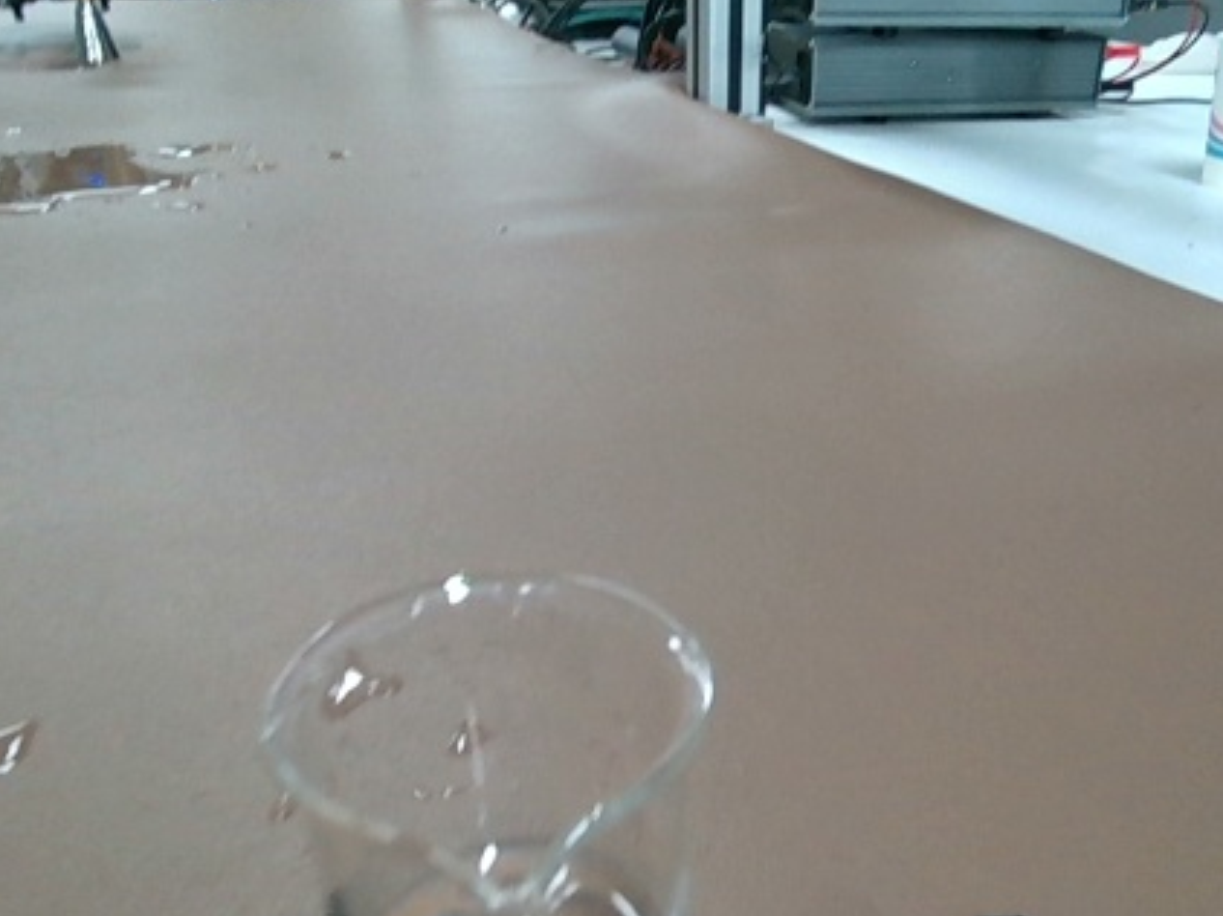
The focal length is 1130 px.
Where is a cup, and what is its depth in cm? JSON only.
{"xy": [479, 740], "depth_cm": 21.2}
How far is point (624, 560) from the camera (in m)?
0.269
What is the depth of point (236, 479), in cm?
30.4
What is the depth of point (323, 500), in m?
0.293
